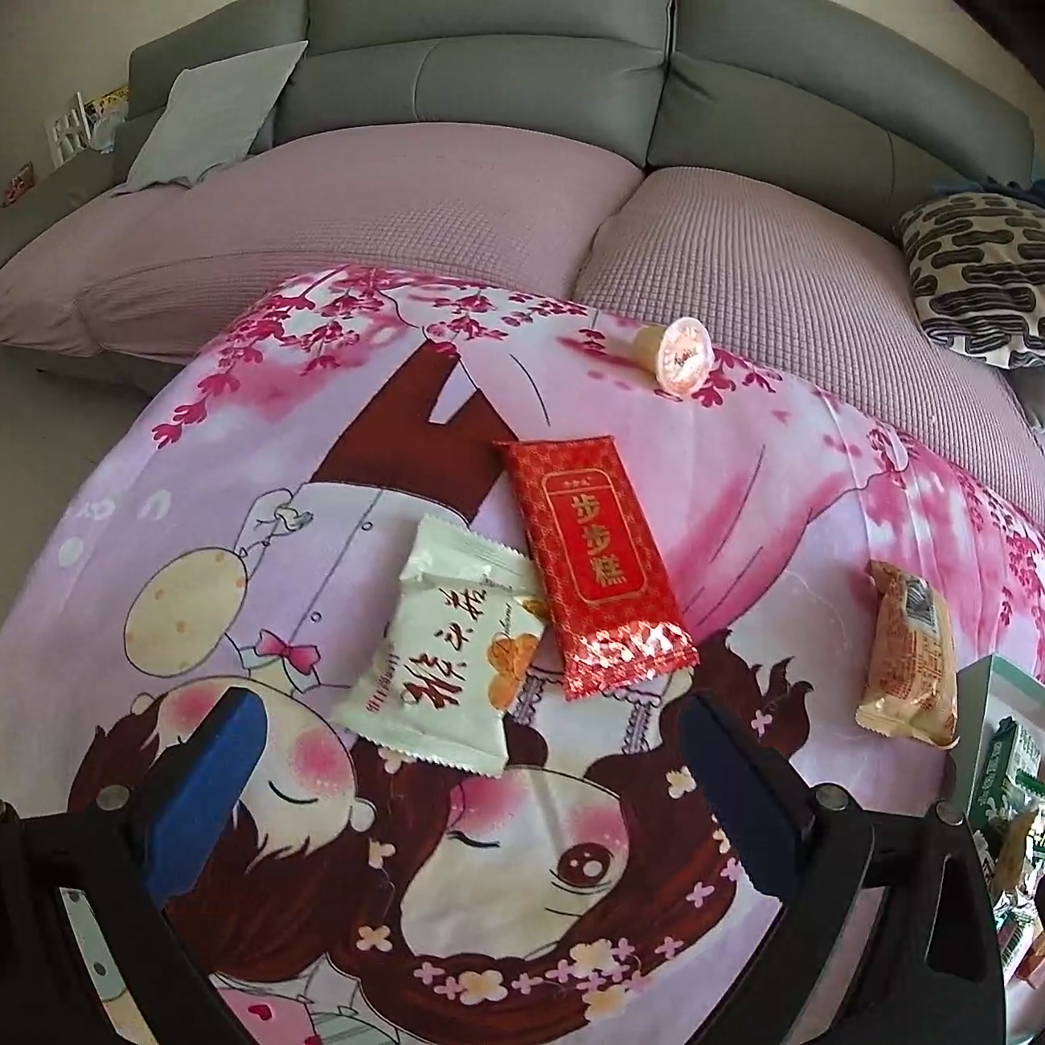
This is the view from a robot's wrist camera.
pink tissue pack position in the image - Not in view.
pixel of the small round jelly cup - x=681, y=354
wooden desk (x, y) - Can't see any wooden desk.
